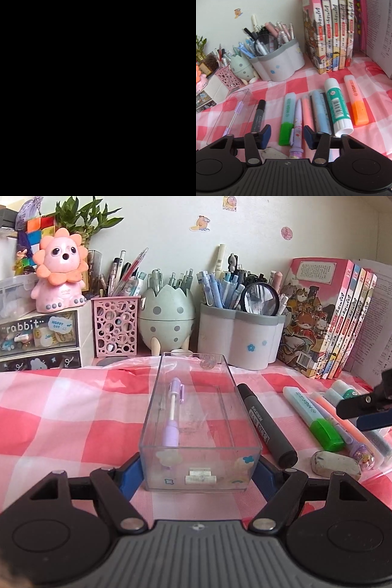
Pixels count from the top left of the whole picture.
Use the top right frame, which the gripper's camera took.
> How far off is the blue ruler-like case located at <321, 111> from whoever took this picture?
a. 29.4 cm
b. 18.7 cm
b.
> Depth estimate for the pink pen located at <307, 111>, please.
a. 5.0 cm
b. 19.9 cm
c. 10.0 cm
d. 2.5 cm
b.
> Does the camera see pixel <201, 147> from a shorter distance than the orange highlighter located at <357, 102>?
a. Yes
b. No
b.
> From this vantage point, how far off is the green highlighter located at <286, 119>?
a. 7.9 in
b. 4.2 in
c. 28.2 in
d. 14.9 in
a.
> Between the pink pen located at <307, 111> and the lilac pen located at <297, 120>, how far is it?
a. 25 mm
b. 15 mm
a.
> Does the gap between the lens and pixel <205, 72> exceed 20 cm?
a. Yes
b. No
a.
